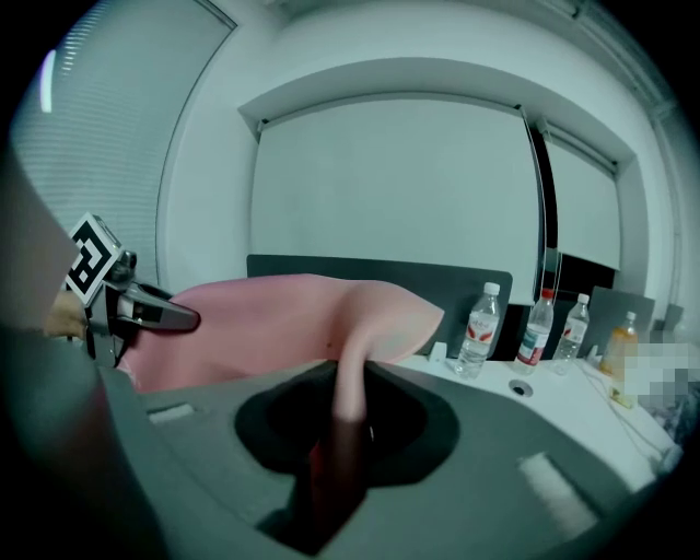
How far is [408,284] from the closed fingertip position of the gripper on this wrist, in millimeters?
312

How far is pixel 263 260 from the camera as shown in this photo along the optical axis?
1.655ft

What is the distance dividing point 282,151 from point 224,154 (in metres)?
0.278

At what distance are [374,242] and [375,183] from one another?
220 mm

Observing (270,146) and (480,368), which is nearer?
(480,368)

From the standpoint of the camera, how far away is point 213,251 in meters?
0.601

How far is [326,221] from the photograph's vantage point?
2.050 ft

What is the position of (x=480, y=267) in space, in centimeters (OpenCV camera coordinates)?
(45.0, -3.6, 49.6)

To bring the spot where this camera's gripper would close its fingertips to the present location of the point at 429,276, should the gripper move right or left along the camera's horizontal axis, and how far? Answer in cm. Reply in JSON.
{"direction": "right", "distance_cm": 18.6}

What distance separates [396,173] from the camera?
0.526 metres

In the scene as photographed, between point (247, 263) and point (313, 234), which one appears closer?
point (247, 263)

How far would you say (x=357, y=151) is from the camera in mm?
548

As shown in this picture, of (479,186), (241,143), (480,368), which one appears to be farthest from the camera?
(241,143)

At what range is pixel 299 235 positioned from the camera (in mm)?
667

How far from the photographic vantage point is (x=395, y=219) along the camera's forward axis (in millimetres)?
555

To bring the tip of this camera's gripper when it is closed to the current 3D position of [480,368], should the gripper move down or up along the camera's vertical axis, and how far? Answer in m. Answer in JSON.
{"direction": "down", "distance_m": 0.156}

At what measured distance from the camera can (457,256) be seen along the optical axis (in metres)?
0.514

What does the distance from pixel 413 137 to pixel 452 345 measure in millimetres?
706

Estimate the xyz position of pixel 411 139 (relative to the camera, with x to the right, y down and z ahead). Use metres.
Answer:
(0.219, -0.513, 0.487)

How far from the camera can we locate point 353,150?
1.808 feet

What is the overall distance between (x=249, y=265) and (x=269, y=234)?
0.243m

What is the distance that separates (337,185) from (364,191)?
0.114 meters

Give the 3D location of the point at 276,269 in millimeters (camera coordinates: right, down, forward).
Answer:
(-240, -26, 491)

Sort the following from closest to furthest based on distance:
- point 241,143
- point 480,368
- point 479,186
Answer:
point 480,368
point 479,186
point 241,143

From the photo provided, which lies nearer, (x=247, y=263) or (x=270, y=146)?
(x=247, y=263)

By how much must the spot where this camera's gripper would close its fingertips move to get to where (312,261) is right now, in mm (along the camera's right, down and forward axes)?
(-105, -97, 342)

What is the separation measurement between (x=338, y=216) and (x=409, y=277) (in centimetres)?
37.9
